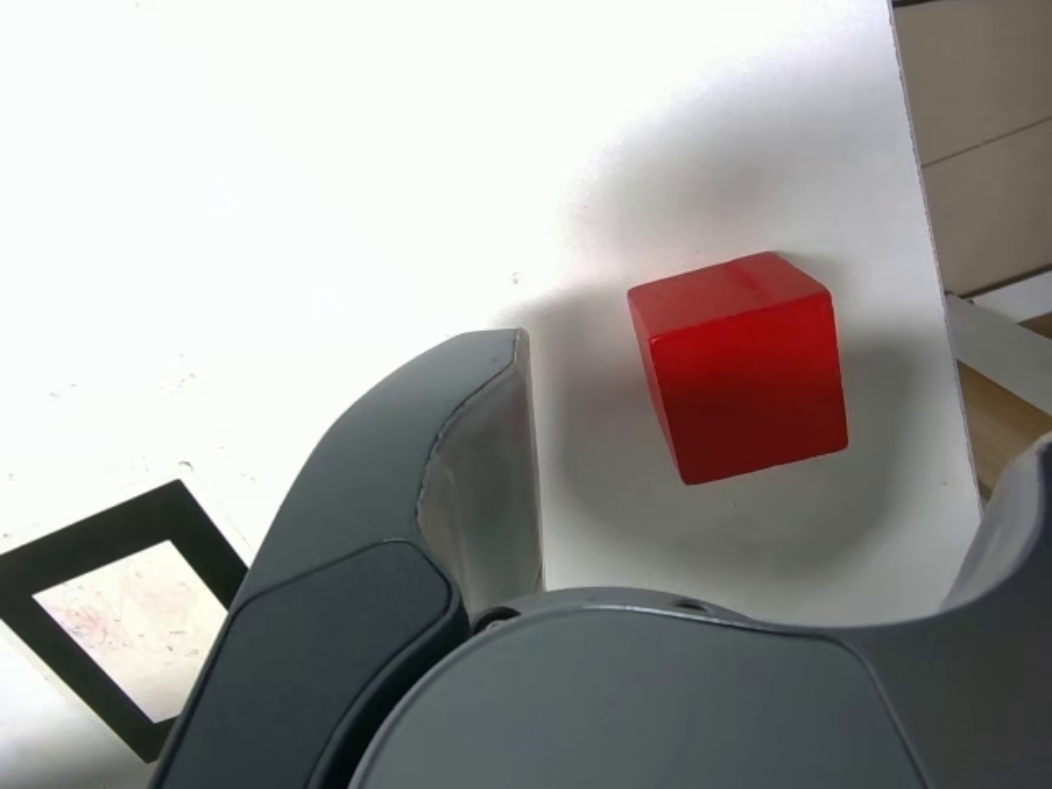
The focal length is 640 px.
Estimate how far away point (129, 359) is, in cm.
18.9
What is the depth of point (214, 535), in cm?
21.4
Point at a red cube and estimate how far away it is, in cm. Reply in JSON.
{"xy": [750, 370], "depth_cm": 14.1}
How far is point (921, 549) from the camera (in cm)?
20.8
